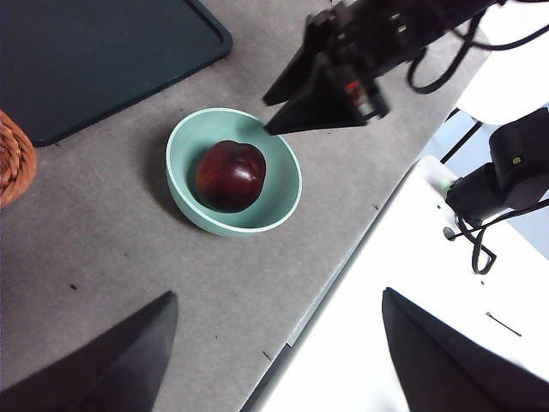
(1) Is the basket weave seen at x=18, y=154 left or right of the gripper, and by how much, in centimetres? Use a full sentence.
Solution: The left/right gap between the gripper fingers and the basket weave seen at x=18, y=154 measures 16.8 centimetres to the left.
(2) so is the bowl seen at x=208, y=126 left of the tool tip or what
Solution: Yes.
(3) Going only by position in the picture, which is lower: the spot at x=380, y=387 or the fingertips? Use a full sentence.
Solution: In the picture, the spot at x=380, y=387 appears lower than the fingertips.
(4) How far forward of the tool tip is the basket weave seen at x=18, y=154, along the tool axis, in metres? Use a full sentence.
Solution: To be level with the basket weave seen at x=18, y=154, the gripper must still advance 0.139 metres.
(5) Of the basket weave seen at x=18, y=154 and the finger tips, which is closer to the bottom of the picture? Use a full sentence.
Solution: The finger tips are nearer the bottom of the picture than the basket weave seen at x=18, y=154.
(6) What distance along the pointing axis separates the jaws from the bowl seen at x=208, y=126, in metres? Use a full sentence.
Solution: The fingertips would draw even with the bowl seen at x=208, y=126 after a forward move of 0.258 metres.
